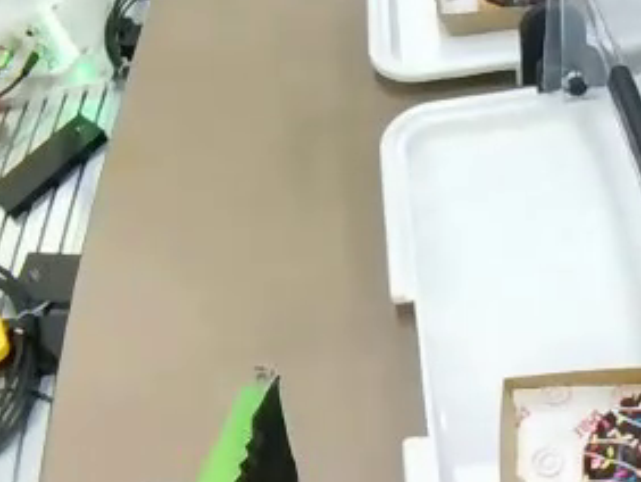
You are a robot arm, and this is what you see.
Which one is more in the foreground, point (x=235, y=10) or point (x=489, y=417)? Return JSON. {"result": "point (x=489, y=417)"}
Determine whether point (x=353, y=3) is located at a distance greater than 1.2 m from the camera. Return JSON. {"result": false}
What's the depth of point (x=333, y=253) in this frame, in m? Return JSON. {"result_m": 0.600}
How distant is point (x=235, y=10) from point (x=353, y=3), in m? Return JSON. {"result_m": 0.126}
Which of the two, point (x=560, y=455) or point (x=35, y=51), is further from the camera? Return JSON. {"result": "point (x=35, y=51)"}
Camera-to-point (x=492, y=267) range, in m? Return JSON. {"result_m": 0.553}
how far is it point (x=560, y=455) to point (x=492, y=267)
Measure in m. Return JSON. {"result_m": 0.147}
